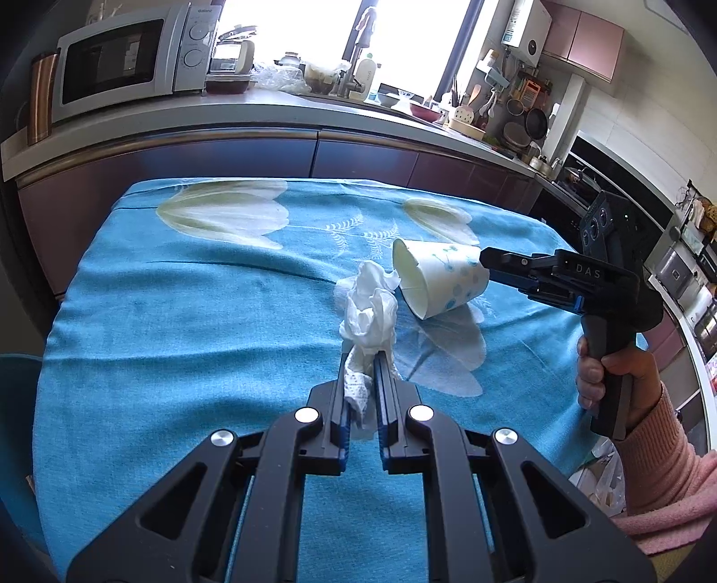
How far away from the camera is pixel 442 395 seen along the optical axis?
182 mm

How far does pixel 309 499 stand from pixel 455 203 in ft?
1.509

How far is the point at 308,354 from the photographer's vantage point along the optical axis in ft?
0.580

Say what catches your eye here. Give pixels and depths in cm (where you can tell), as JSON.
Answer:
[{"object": "blue flowered tablecloth", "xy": [179, 314], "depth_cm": 16.5}, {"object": "crumpled white tissue", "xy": [370, 314], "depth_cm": 11.9}, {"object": "stove", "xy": [565, 196], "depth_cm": 115.9}, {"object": "kitchen counter", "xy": [269, 112], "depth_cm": 44.7}, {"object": "microwave", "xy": [121, 58]}]

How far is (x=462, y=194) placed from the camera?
1011 millimetres

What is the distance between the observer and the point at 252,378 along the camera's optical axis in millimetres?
152

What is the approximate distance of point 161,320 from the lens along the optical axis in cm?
15.5

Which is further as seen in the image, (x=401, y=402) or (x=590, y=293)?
(x=590, y=293)

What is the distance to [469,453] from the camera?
2.57 inches

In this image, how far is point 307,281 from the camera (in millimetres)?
226

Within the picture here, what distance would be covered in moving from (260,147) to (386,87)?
3.363 feet

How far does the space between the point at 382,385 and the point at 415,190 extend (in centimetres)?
38.4

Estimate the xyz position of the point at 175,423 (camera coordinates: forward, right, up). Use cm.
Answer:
(11.2, -10.1, -7.3)

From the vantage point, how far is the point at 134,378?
0.393ft

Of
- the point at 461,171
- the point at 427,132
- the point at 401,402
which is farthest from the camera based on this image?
the point at 461,171

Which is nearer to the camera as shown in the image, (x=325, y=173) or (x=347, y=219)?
(x=347, y=219)

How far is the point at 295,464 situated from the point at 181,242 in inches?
9.05

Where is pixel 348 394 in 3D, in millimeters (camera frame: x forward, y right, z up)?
(91, -5, -36)
